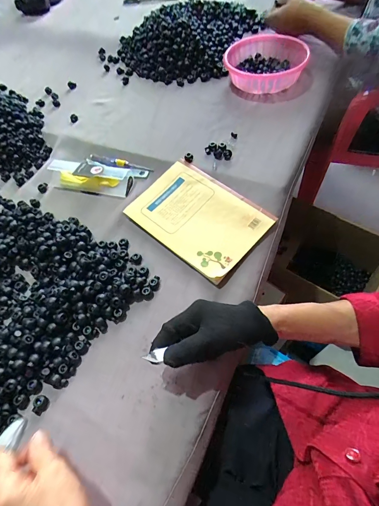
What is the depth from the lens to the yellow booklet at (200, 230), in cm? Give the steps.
Edge pixels: (154, 181), (247, 253)
True size across the view ≈ 18.5 cm
Size in the image = √((247 - 154)² + (253 - 181)²) = 118 px
Focal length ≈ 300 px
Distance from the camera = focal length · true size / size in the image = 300 · 18.5 / 118 = 47.0 cm
